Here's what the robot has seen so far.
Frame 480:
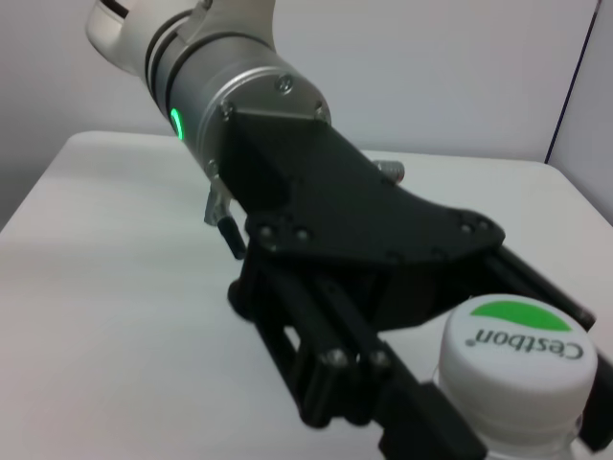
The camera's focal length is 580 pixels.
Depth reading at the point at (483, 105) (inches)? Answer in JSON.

{"result_in": 27.8}

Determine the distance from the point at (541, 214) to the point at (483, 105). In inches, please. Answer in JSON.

{"result_in": 6.7}

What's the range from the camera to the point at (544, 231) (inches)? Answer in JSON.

{"result_in": 22.8}

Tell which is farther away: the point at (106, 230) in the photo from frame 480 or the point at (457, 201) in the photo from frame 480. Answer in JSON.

{"result": "point at (457, 201) in the photo from frame 480"}

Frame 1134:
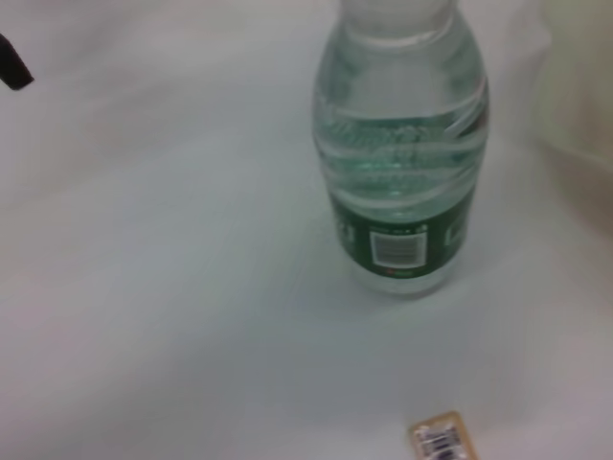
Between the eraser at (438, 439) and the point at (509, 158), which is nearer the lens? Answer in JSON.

{"result": "eraser at (438, 439)"}

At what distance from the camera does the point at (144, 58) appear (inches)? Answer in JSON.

{"result_in": 14.3}

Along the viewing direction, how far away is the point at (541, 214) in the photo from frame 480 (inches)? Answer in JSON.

{"result_in": 24.0}

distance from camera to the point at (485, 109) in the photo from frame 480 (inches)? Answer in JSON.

{"result_in": 27.9}

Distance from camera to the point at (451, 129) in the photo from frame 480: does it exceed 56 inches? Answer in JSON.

{"result": false}

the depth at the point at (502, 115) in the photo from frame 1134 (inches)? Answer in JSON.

{"result_in": 12.1}

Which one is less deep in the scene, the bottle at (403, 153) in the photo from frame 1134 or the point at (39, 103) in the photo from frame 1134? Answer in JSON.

{"result": "bottle at (403, 153) in the photo from frame 1134"}

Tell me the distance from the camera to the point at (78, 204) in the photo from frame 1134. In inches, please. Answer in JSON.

{"result_in": 12.7}

